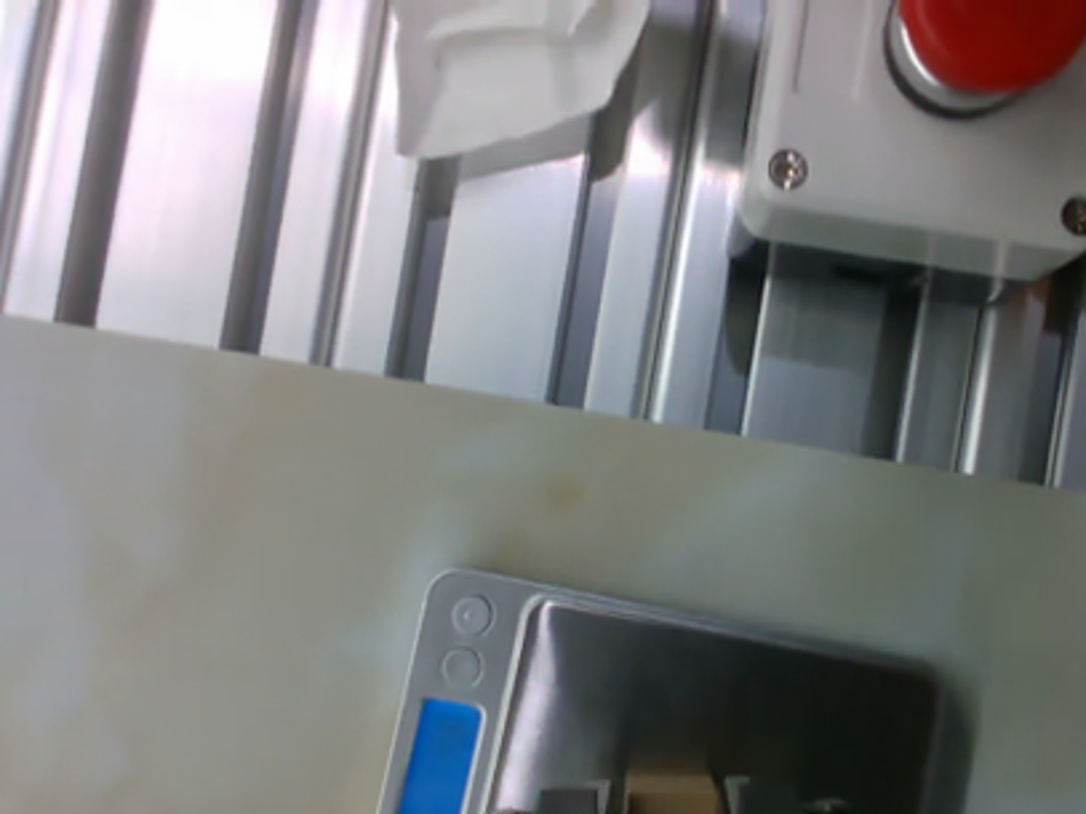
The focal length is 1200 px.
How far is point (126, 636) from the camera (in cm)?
28.6
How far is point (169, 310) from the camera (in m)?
0.290
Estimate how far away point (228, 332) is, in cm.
29.1
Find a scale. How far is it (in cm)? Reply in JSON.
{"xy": [580, 689], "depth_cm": 27.7}
